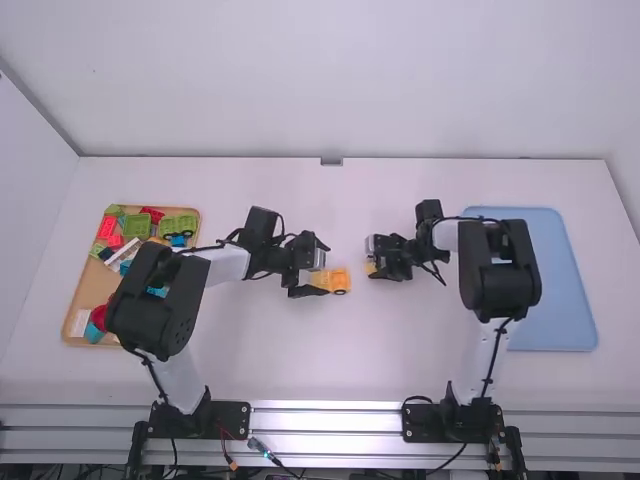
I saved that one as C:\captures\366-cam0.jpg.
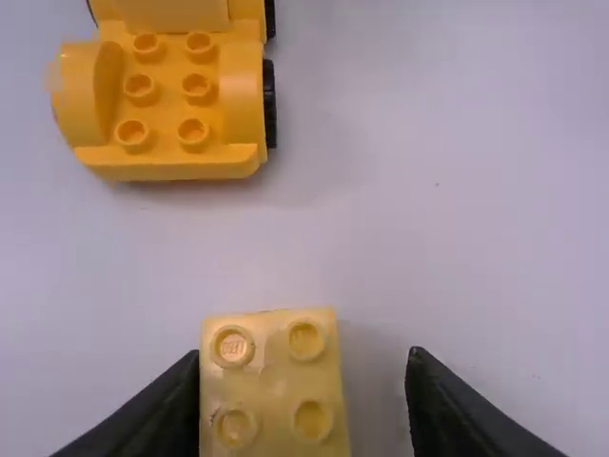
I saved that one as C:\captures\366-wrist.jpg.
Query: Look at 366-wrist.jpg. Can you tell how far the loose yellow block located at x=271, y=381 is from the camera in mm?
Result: 82 millimeters
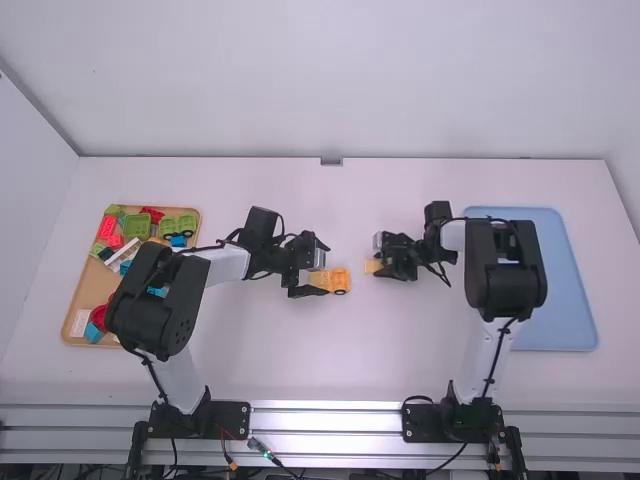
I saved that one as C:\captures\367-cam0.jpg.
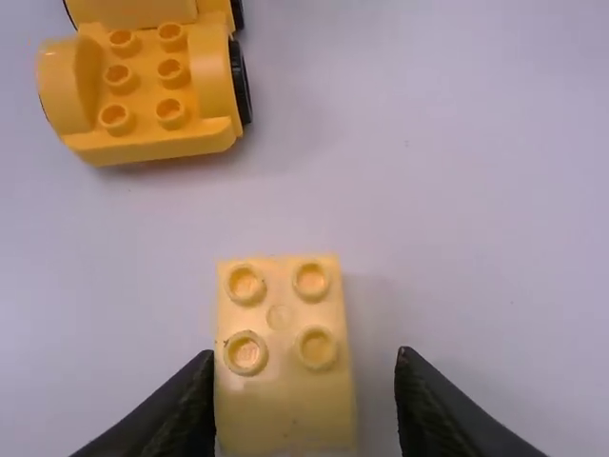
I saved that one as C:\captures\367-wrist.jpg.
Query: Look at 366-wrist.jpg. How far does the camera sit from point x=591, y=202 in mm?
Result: 125 millimeters
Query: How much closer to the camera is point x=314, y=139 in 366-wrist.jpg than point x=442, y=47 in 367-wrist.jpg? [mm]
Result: 20 millimeters
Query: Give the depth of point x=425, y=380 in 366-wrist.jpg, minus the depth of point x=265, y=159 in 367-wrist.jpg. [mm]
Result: -50 millimeters
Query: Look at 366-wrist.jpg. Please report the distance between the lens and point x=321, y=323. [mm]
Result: 86 millimeters
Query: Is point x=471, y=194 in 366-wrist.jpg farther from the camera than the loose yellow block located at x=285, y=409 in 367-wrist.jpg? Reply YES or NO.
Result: YES
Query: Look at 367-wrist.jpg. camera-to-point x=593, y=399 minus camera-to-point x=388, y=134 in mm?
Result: -33 millimeters
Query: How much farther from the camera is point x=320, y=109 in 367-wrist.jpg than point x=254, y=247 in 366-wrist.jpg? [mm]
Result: 24 millimeters
